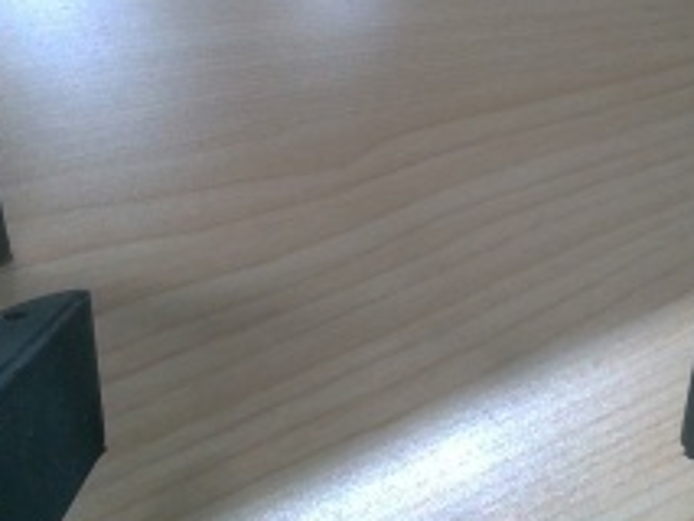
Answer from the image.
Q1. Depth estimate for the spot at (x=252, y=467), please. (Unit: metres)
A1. 0.119 m

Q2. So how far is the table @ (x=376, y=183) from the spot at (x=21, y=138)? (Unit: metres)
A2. 0.085 m

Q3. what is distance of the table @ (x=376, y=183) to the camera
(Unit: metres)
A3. 0.176 m

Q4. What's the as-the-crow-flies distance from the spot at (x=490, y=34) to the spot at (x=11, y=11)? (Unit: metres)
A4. 0.149 m

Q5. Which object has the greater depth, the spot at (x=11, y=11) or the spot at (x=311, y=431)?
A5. the spot at (x=11, y=11)

